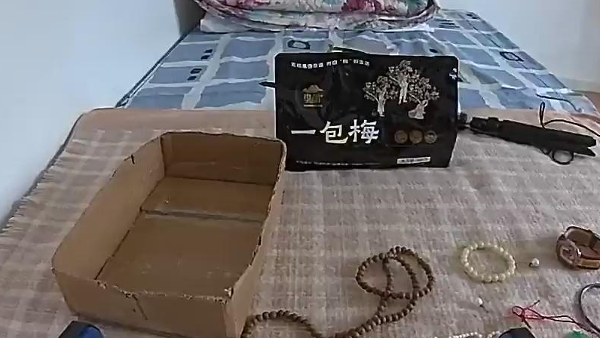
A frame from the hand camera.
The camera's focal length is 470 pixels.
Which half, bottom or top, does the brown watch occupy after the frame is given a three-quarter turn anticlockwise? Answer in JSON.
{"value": "bottom"}
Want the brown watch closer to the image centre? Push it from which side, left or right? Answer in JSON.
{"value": "right"}
